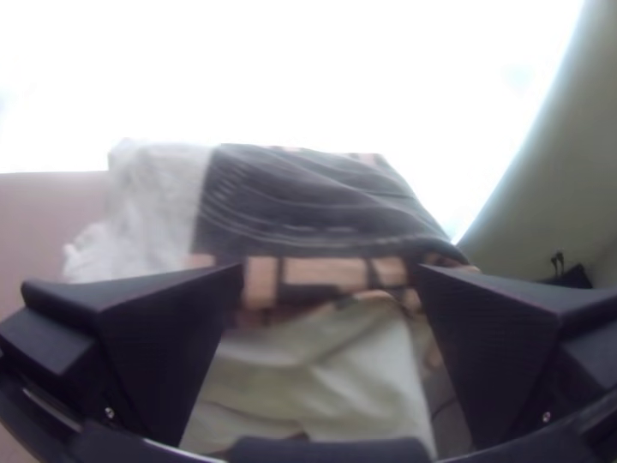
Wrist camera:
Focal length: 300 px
What depth would a depth sensor at the camera report for the spot at (561, 192) (centimeters)? Digits only. Answer: 57.9
From the camera's viewpoint, is the spot at (422, 123) closer in than the spot at (430, 15)? Answer: No.
Which is farther out, the spot at (523, 123) or the spot at (488, 149)? Answer: spot at (488, 149)
Can you tell how far the spot at (308, 111) is from the camera (centimeters)? Digits only. Answer: 46.4
Can you tell how far the spot at (547, 171) is from the camera (centimeters)? Digits only. Answer: 52.9
